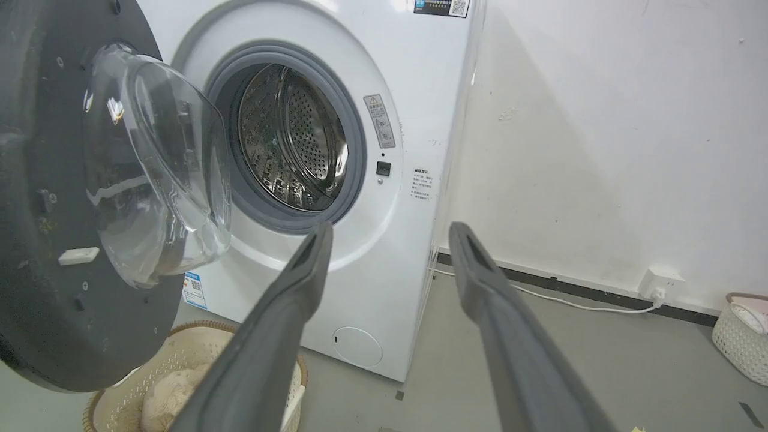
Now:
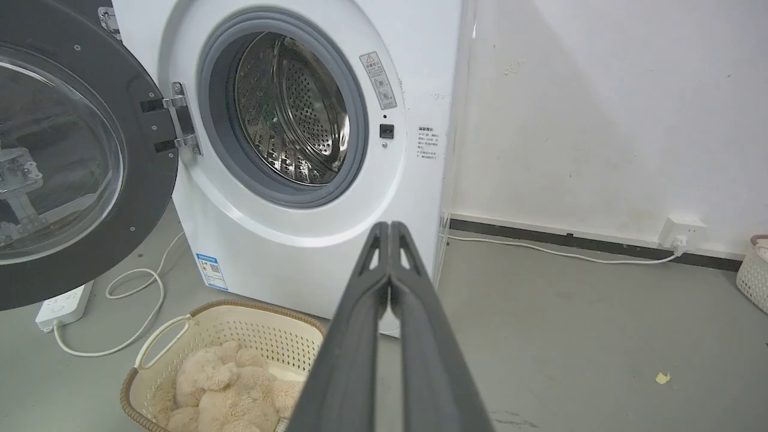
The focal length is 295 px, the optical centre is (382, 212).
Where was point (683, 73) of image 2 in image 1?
[665, 134]
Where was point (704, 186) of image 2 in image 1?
[683, 241]
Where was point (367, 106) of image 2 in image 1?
[367, 143]
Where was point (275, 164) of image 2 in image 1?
[269, 185]
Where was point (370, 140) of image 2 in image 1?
[366, 175]
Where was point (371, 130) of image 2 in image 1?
[368, 166]
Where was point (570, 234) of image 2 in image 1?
[553, 277]
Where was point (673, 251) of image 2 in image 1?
[652, 302]
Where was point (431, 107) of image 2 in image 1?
[428, 151]
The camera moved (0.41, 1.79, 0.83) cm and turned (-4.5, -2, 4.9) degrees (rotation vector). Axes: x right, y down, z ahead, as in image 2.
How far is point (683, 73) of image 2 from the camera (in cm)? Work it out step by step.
Match in image 1: (665, 134)
Lens distortion: too large to triangulate
Estimated depth: about 69.7 cm
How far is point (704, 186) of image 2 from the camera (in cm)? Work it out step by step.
Match in image 1: (683, 241)
Lens distortion: too large to triangulate
Estimated depth: about 79.2 cm
